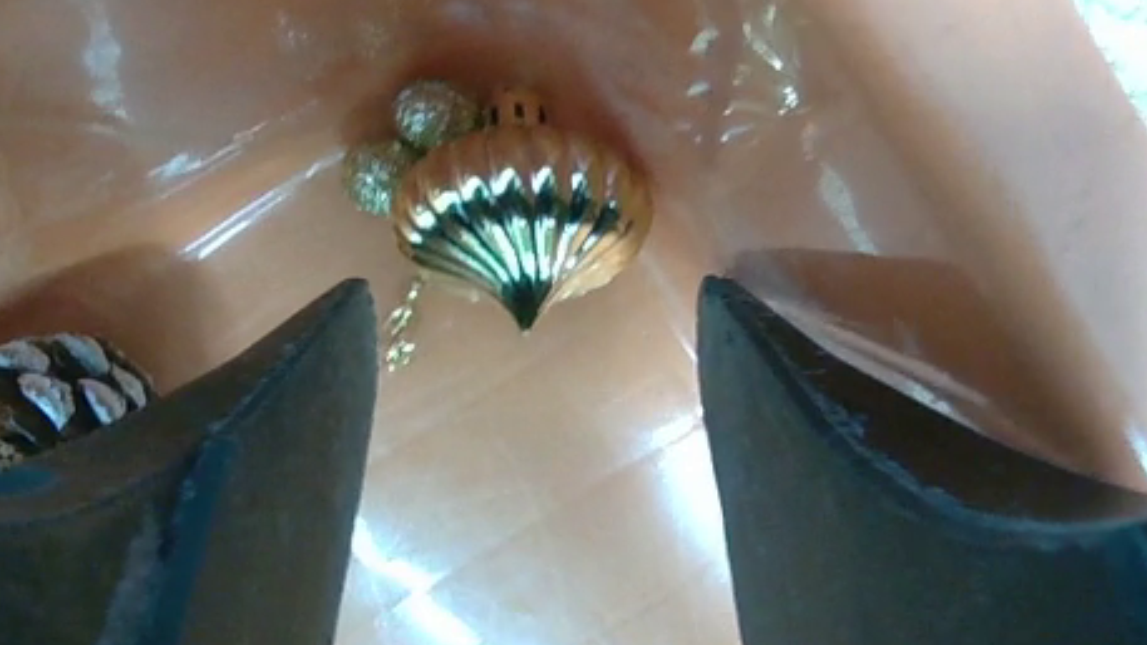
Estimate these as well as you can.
**Suppose the lens faces south horizontally: is the frosted pinecone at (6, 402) more to the east or west of the image centre?
[A] east [B] west**
A

**A gripper sweeps horizontally across the image from the left edge to the right edge. Which does it pass first, the gold shell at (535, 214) or the frosted pinecone?
[A] the gold shell [B] the frosted pinecone**
B

